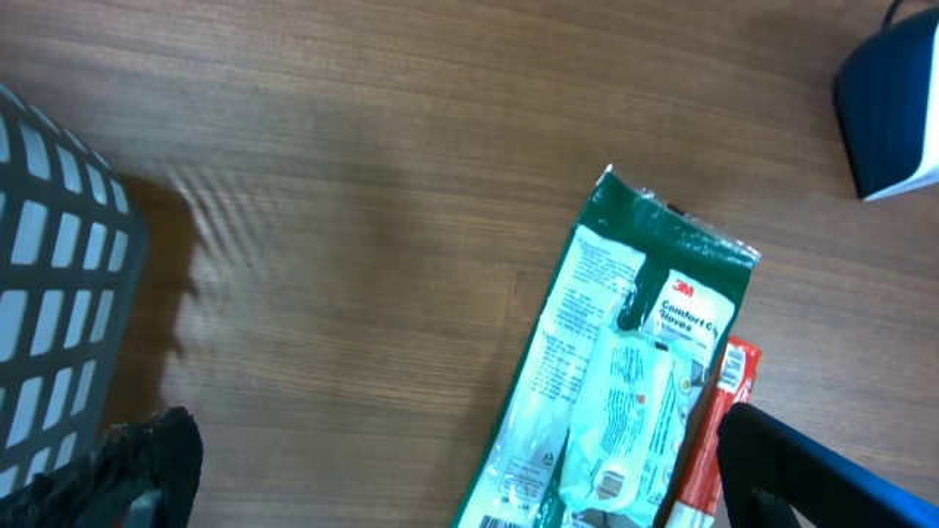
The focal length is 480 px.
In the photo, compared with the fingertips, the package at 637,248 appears higher.
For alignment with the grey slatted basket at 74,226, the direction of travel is left.
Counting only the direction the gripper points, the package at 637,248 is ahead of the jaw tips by 8.9 inches.
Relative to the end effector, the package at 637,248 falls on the right.
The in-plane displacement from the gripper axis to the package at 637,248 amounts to 4.5 inches right and 2.4 inches down.
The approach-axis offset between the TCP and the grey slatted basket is 4.7 inches.
